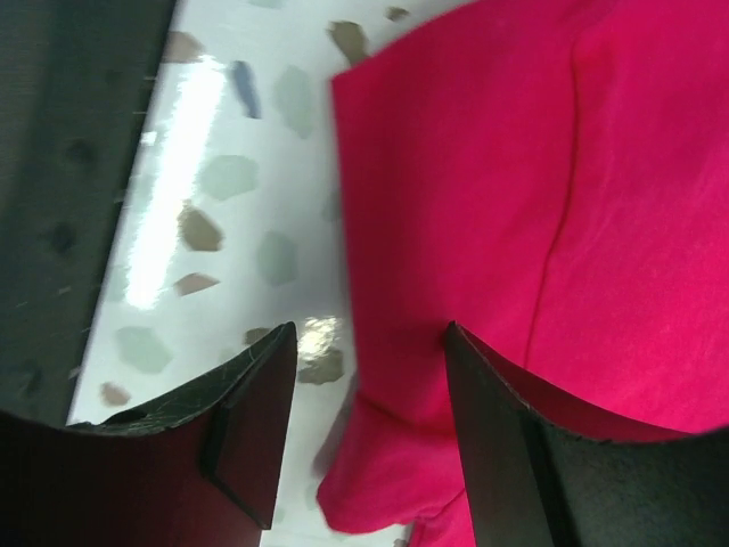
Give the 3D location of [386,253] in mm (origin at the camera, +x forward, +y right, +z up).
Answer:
(150, 4, 9)

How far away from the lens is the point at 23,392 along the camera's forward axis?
0.512ft

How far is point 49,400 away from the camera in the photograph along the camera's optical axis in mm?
159

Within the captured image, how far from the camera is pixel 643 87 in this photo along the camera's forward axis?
0.486 feet

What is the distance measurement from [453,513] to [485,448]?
11.7 centimetres

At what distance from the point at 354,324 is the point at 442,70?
0.088 metres

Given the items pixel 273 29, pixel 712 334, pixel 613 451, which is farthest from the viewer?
pixel 712 334

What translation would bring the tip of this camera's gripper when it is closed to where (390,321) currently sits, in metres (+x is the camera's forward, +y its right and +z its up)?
(0.007, 0.007, 0.004)

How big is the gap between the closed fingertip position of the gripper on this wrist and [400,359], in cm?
1.8

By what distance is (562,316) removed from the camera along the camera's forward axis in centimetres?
17.8

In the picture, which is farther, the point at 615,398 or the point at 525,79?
the point at 615,398

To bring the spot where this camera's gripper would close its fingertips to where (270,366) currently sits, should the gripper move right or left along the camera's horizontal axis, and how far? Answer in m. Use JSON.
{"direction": "left", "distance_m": 0.024}

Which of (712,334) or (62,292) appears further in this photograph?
(712,334)

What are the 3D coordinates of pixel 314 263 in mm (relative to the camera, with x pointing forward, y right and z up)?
(158, -21, 6)

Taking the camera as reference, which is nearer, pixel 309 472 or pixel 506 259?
pixel 506 259

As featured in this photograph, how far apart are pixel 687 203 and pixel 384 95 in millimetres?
121

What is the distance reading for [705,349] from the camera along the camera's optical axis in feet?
0.635

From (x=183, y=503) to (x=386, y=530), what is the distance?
0.565 ft

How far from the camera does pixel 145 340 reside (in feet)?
0.519

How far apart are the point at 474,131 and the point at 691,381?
0.157m

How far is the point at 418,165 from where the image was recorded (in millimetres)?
141

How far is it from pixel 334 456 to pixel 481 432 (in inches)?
4.21

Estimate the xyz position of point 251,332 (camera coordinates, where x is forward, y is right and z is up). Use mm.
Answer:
(163, -45, -19)

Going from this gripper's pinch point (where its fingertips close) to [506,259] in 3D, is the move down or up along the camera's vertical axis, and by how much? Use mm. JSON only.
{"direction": "up", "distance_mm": 25}

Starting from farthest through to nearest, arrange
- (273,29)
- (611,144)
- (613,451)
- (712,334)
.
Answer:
(712,334) → (611,144) → (273,29) → (613,451)

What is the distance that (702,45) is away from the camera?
0.145 metres

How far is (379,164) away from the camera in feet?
0.466
